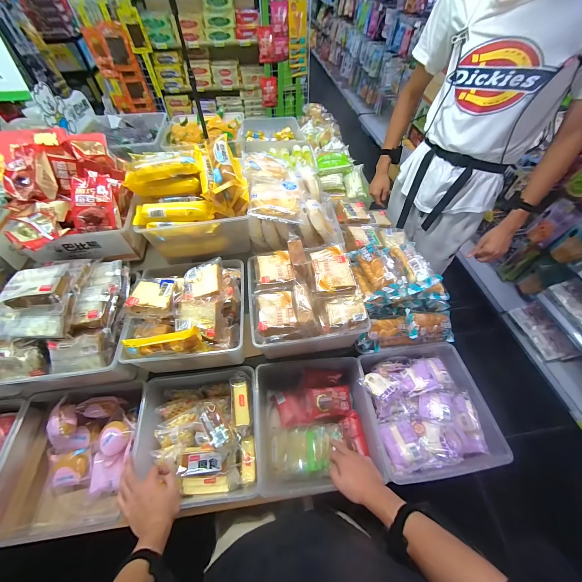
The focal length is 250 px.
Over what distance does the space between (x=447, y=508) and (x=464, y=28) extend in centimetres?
208.7

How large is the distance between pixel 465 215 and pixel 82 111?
1.571m

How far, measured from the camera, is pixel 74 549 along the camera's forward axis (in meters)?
1.468

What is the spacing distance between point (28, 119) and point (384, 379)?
1764mm

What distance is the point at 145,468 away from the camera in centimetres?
60.7

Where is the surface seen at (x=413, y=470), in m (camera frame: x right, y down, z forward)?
(0.301, 0.439, 0.621)

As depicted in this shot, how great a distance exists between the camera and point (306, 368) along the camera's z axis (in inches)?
30.75

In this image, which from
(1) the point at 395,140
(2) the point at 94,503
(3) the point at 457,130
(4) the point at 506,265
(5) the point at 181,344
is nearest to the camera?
(5) the point at 181,344

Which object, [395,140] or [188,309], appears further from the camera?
[395,140]

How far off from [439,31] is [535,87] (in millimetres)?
336

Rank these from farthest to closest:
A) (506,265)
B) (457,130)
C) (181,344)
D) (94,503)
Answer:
(506,265), (457,130), (94,503), (181,344)

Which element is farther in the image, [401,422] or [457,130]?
[457,130]

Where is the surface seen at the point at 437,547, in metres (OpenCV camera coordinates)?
(0.221, 0.385, 0.382)

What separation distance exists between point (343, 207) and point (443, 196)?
363 mm

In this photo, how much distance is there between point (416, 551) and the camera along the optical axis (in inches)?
15.86

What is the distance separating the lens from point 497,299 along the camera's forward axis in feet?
6.087

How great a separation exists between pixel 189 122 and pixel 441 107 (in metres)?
0.962

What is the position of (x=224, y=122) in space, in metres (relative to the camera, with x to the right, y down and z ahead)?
(-0.286, -0.728, 1.099)

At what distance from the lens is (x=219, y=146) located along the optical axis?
0.650 meters

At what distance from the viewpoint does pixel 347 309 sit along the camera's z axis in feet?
2.082

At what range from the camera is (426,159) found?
93.5cm

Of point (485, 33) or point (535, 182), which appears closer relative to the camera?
point (485, 33)

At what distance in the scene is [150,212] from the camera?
2.157 feet
